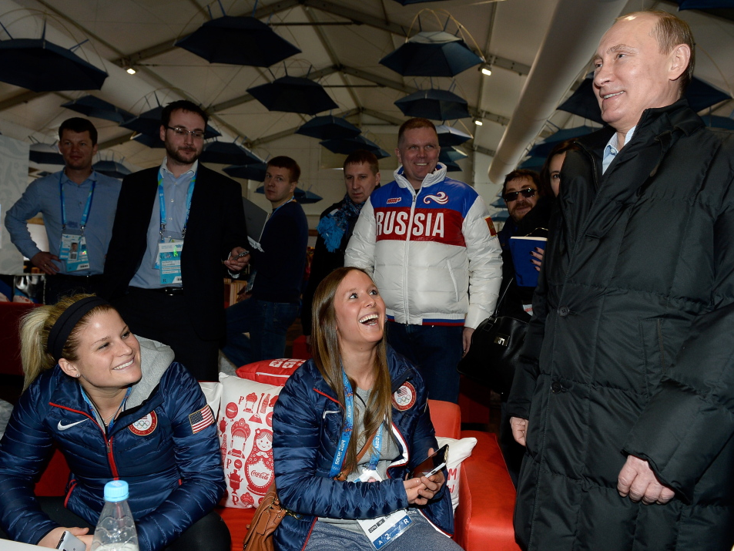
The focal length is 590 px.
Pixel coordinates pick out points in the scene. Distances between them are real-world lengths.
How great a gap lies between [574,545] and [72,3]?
11.0 metres

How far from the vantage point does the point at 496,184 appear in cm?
1936

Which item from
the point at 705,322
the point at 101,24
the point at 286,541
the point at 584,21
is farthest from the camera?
the point at 101,24

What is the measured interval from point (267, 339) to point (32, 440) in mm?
1758

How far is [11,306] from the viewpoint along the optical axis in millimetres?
5004

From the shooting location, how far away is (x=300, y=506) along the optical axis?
5.02 feet

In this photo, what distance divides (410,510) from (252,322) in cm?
200

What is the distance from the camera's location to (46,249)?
14.5 m

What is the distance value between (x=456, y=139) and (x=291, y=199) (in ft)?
21.7

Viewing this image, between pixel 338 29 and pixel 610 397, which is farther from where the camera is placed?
pixel 338 29

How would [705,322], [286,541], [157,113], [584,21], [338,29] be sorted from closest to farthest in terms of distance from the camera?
[705,322] < [286,541] < [584,21] < [157,113] < [338,29]

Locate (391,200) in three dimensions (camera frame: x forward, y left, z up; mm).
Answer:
(2571, -108, 327)

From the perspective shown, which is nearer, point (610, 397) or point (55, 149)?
point (610, 397)

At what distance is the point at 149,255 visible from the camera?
254 cm

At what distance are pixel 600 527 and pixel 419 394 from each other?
2.33ft

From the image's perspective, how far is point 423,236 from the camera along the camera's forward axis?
245cm

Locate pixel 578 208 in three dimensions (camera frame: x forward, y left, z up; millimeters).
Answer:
(1311, -471, 150)

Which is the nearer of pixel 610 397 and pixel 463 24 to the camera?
pixel 610 397

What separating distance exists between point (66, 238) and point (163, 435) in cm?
206

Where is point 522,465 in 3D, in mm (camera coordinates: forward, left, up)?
(1393, -369, -449)

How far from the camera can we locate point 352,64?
50.0ft

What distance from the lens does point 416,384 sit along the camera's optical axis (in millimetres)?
1800

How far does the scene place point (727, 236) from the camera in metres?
1.07
